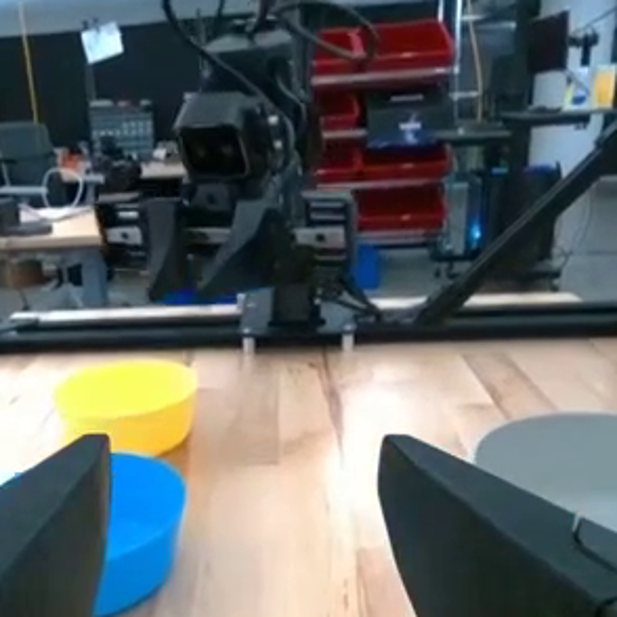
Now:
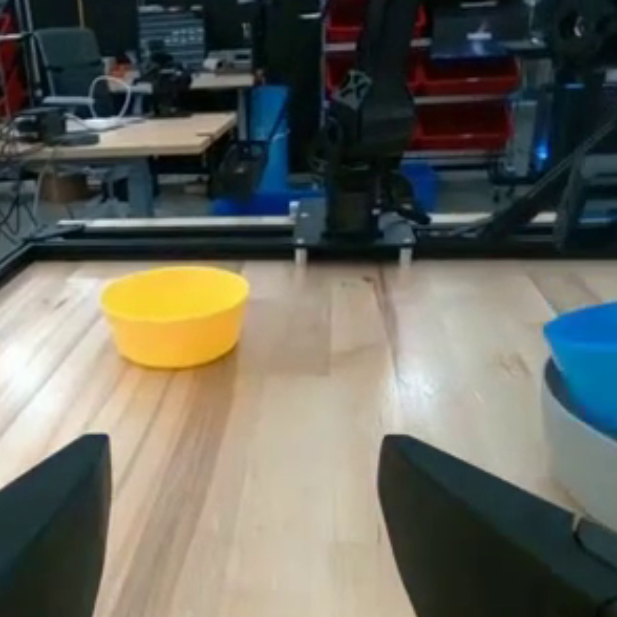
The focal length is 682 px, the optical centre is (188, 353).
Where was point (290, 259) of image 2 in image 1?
[238, 348]
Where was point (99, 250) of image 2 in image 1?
[53, 344]
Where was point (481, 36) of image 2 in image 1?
[412, 126]
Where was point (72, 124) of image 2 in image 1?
[25, 215]
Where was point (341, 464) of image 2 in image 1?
[291, 554]
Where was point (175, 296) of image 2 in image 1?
[127, 390]
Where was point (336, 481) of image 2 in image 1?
[287, 572]
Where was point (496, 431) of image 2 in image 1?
hidden
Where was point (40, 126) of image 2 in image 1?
out of view
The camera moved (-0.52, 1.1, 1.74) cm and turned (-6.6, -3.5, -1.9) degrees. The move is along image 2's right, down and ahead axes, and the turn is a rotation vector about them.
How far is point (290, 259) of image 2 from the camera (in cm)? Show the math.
In image 1: (238, 348)
Lens distortion: small
With the camera's turn undone = (238, 348) rotated by (6.6, 3.5, 1.9) degrees = (282, 271)
Disparity in y = 271 - 259 = 12 px
Pixels from centre = 271 - 353 = -82 px
Depth = (focal length * move down - pixels from centre * move ahead) / disparity = (682 * 1.1 - (-82) * 1.74) / 12 = (750.2 - (-142.68)) / 12 = 892.88 / 12 = 74.4 cm
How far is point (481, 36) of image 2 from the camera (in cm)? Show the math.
In image 1: (412, 126)
Lens distortion: small
With the camera's turn undone = (412, 126) rotated by (6.6, 3.5, 1.9) degrees = (480, 37)
Disparity in x = 480 - 481 = -1 px, too small to triangulate
Depth ≈ 429.4 cm
